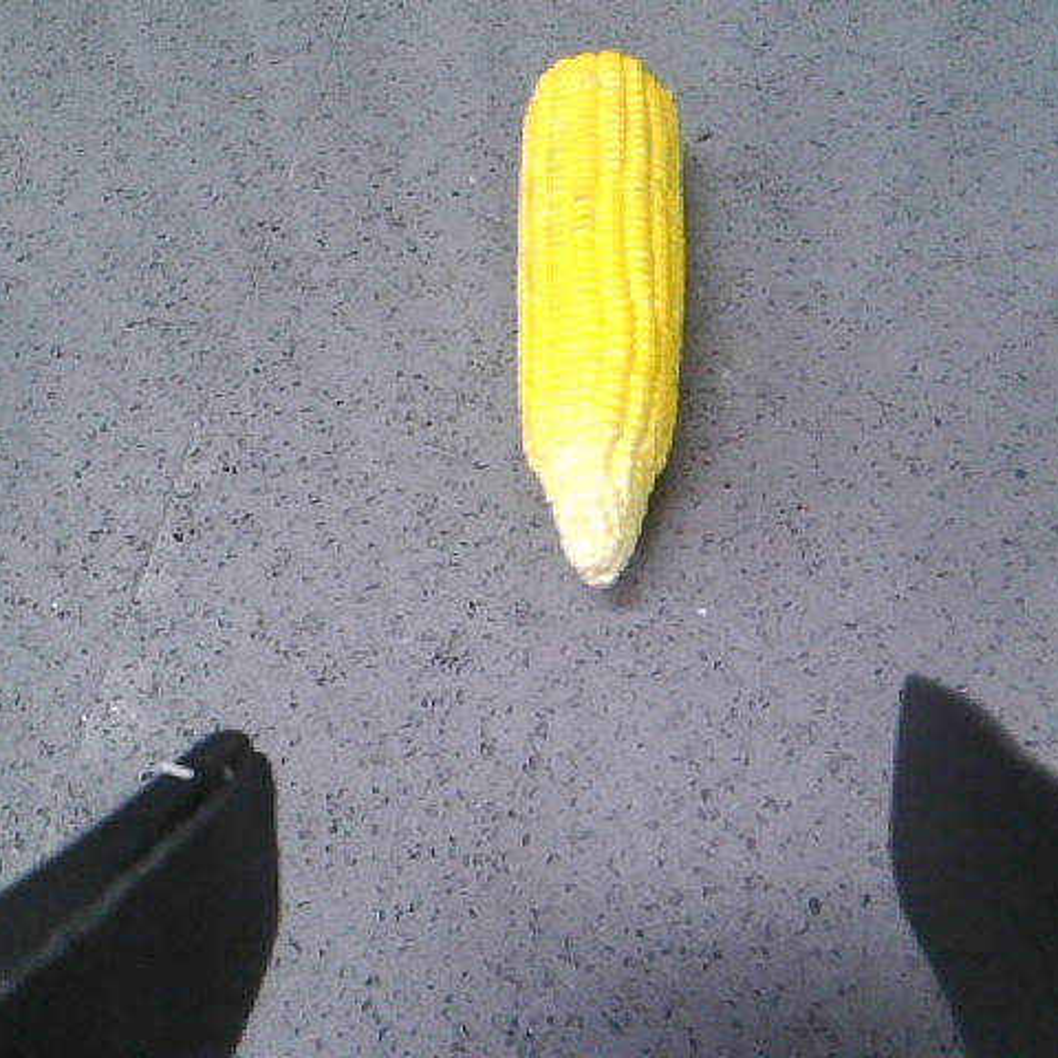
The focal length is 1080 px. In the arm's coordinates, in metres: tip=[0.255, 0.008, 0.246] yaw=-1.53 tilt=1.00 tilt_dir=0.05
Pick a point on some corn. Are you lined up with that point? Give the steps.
Corn: pixel (600, 188)
Spot straight below the gripper: (608, 1051)
Offset right in the image: about 0.004 m
Offset up in the image: about 0.212 m
Image right, in the arm's axes = (cos(yaw), sin(yaw)) = (cos(-1.53), sin(-1.53)) = (0.041, -0.999)
Image up, in the arm's axes = (-sin(yaw), cos(yaw)) = (0.999, 0.041)
Move = offset right * image right + offset up * image up = 0.004 * (0.041, -0.999) + 0.212 * (0.999, 0.041) = (0.212, 0.005) m
Target = tip + move = (0.255, 0.008) + (0.212, 0.005) = (0.467, 0.013) m
Length of the move = sqrt(0.212^2 + 0.005^2) = 0.212 m
Lined up (within 0.02 m)? 0.212 >= 0.02, so no
